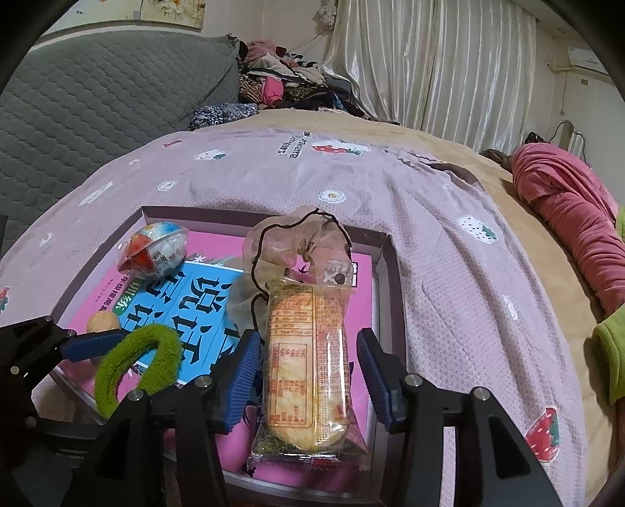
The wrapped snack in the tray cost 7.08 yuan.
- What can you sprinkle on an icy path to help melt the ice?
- Salt
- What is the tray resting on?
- The tray is on the lilac printed cover on the bed.
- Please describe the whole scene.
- A black gripper reaches over a shallow tray of small items resting on a bed with a lilac printed cover. The tray holds a wrapped snack, a sheer scrunchie, a fuzzy green ring and a ball-shaped wrapped item. Behind it are a grey quilted headboard, a pile of clothes and pale shiny curtains.
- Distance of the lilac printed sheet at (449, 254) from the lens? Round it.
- ~25 centimetres.
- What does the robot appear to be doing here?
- Picking up or placing a wrapped snack
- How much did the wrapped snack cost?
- 7.08 yuan
